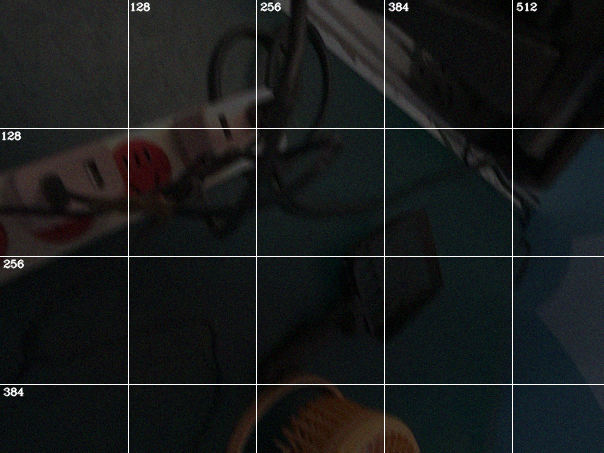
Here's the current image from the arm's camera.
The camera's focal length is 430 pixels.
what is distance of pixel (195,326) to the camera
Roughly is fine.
about 32cm

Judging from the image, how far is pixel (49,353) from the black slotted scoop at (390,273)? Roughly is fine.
about 30cm

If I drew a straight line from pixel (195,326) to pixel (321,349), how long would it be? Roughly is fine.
about 13cm

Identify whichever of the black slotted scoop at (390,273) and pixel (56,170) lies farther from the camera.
the black slotted scoop at (390,273)

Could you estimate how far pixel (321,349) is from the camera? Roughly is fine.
about 40cm

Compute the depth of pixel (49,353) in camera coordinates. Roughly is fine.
about 26cm

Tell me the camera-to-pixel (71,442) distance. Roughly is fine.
about 27cm

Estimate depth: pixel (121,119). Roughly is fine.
about 27cm

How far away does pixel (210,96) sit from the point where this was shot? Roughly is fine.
about 31cm

